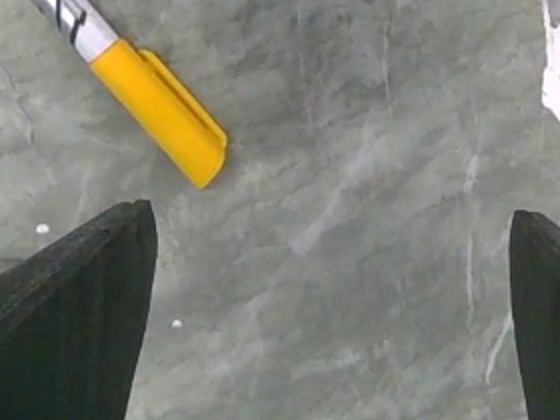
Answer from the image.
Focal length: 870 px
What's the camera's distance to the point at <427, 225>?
25.2 centimetres
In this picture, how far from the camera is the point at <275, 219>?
24.2 centimetres
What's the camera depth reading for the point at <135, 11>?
21.9 centimetres
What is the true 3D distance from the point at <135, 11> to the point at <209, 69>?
2.4 centimetres
